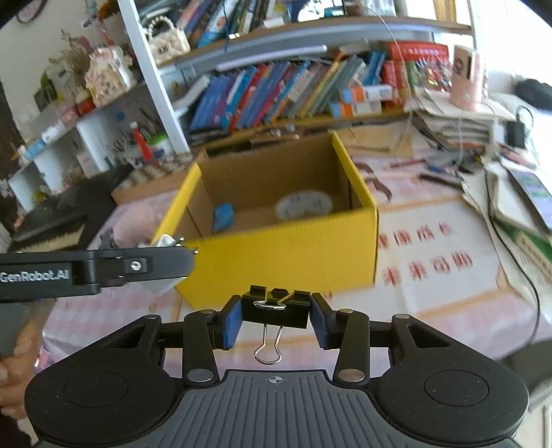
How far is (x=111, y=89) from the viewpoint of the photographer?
54.9 cm

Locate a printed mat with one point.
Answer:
(424,265)

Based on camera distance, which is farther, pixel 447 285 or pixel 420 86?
pixel 420 86

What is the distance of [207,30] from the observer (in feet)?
1.68

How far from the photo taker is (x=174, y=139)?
2.248 feet

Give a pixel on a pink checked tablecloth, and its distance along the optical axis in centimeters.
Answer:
(449, 310), 24.1 centimeters

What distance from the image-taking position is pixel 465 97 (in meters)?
0.43

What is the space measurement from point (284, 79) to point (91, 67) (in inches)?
23.59

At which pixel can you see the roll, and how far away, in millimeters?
(304,205), 383 millimeters

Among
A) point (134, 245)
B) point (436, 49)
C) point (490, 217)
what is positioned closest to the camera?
point (490, 217)

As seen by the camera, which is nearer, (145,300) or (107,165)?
(145,300)

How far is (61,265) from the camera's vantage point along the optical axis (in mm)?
75

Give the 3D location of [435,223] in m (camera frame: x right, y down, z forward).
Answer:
(0.242, -0.023, 0.341)

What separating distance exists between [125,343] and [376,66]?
0.82 m

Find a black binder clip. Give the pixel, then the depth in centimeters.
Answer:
(275, 308), 12.5 centimeters

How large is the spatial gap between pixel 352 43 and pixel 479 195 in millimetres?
602

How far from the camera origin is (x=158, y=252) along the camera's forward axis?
129mm

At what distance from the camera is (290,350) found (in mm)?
262

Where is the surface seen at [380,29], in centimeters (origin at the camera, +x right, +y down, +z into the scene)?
(32.5, -66.0, 56.3)

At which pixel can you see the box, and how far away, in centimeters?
(286, 255), 25.5 centimeters

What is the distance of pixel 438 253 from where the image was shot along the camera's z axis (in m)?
0.30

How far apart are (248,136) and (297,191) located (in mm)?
348
